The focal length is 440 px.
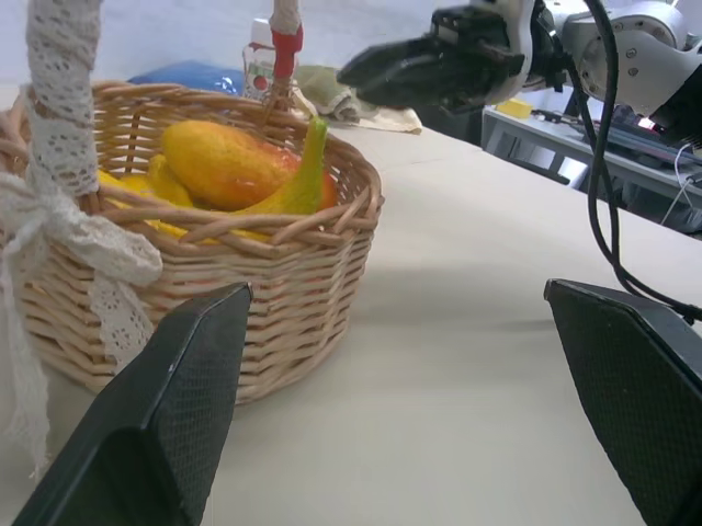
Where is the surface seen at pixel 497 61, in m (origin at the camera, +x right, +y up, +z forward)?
(0.090, 0.125, 0.262)

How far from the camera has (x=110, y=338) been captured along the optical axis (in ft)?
0.535

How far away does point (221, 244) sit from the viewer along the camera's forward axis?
5.99 inches

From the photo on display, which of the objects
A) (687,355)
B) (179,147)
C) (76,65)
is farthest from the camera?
(179,147)

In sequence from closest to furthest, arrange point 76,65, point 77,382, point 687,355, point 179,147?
point 687,355 → point 76,65 → point 77,382 → point 179,147

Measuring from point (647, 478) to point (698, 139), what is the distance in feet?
1.008

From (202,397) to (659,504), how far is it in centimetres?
7.2

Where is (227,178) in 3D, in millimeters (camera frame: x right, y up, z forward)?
(-71, 50, 250)

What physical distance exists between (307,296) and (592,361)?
5.01 inches

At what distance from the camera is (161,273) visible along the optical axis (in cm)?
14.7

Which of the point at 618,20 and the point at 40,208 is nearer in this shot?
the point at 40,208

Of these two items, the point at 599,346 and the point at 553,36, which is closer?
the point at 599,346

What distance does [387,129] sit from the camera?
2.544 feet

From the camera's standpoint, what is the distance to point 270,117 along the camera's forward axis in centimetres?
30.8

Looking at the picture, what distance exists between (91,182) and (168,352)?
3.80 inches

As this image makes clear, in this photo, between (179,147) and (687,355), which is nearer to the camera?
(687,355)

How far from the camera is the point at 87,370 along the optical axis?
18.3cm

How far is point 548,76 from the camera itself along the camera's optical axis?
0.295 metres

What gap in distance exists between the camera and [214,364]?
0.076 m

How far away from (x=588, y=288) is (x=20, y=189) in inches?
6.15

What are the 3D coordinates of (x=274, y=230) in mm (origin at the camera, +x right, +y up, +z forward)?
(-28, 13, 163)

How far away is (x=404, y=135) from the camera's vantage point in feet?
2.527

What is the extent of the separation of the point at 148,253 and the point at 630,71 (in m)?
0.312
